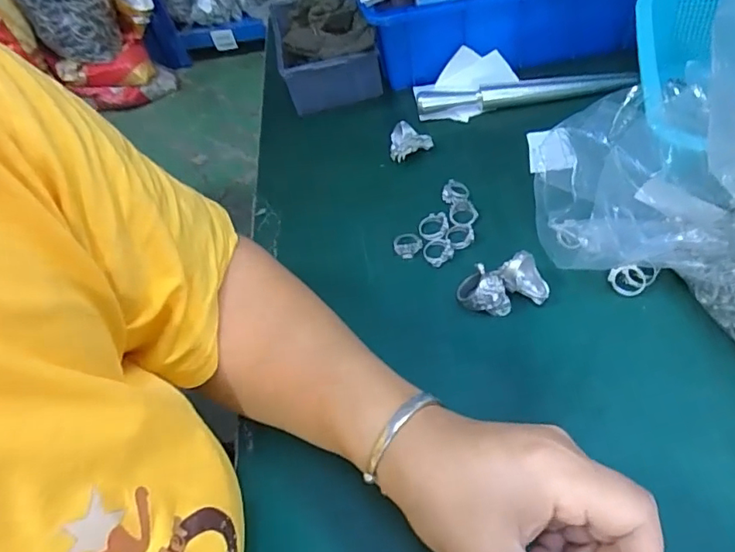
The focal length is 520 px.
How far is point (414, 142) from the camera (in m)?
0.44
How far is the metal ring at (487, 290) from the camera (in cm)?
35.4
